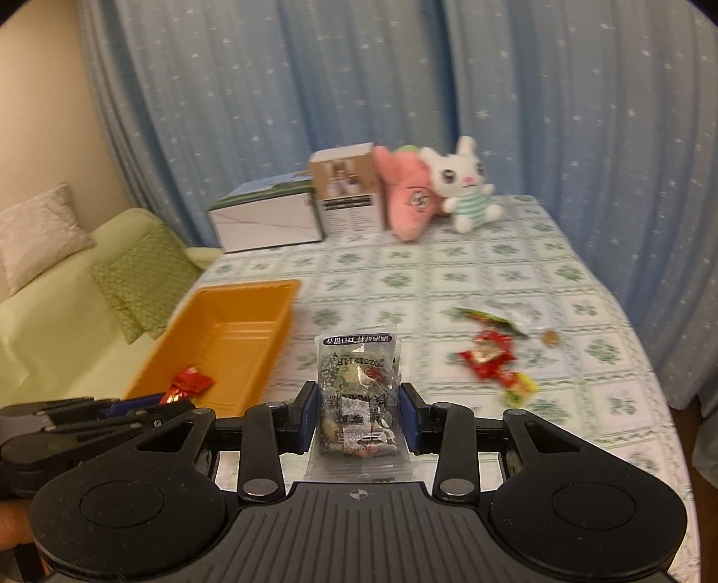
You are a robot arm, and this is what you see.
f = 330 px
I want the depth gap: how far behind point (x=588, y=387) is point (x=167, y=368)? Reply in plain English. Looks like 12.9 cm.
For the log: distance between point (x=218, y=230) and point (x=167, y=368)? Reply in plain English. I get 42.4 cm.
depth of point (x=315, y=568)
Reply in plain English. The depth is 3.8 cm.
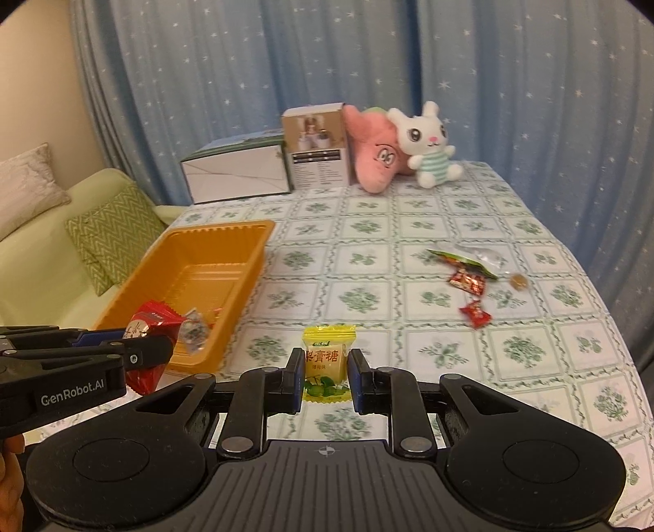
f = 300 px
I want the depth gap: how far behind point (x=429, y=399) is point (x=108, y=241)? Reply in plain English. Looks like 95.9 cm.
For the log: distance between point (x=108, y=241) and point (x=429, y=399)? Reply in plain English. I get 136.3 cm.
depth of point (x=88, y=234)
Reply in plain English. The depth is 98.5 cm.
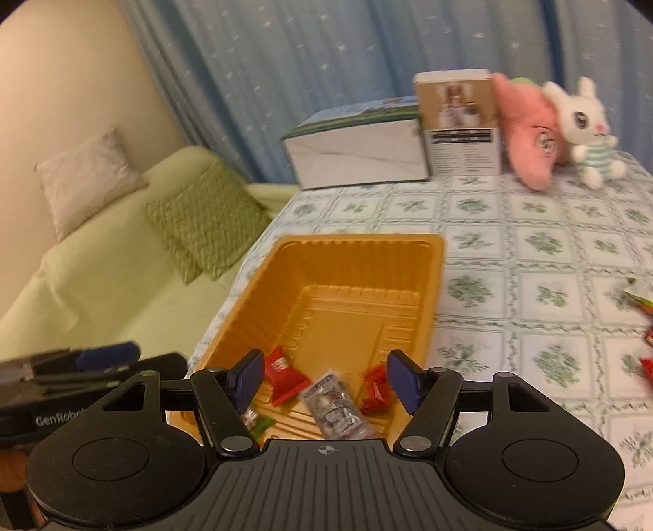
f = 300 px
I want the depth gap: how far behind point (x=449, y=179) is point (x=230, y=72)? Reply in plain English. Looks like 47.0 cm.
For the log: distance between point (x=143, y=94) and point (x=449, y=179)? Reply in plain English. I get 151.9 cm.
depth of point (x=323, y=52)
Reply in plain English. The depth is 72.2 cm.
